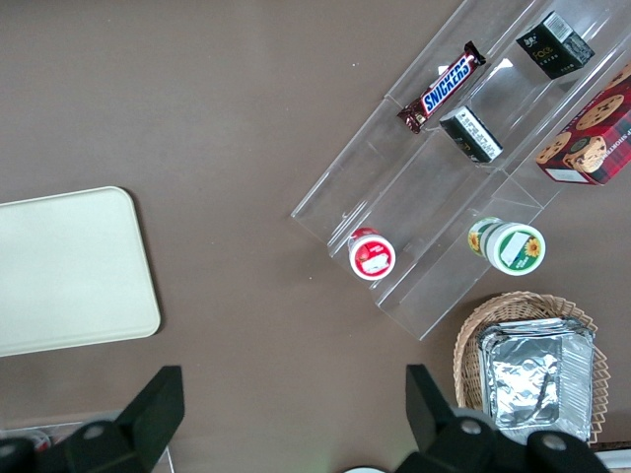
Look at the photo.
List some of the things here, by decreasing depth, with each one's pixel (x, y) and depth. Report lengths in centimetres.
round wicker basket: [520, 305]; 62.8 cm
clear plastic tray: [420, 192]; 60.7 cm
chocolate bar: [414, 115]; 49.7 cm
small black box: [461, 124]; 42.2 cm

